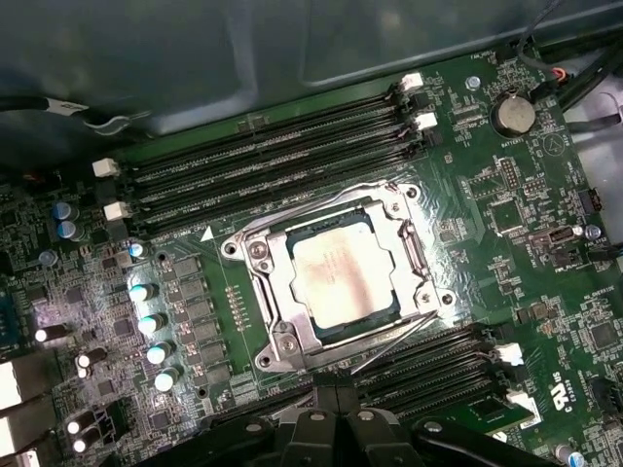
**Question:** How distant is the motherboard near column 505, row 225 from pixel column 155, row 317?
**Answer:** 178 millimeters

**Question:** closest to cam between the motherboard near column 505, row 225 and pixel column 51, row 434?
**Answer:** pixel column 51, row 434

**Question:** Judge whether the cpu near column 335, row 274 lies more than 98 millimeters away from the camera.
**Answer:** yes

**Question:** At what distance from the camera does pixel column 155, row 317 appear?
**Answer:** 175 millimeters

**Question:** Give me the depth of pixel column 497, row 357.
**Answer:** 177 millimeters

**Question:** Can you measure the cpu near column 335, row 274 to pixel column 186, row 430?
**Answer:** 100 millimeters

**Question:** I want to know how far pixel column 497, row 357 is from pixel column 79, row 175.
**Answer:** 215 millimeters

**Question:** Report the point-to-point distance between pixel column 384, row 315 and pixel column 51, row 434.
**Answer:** 159 millimeters

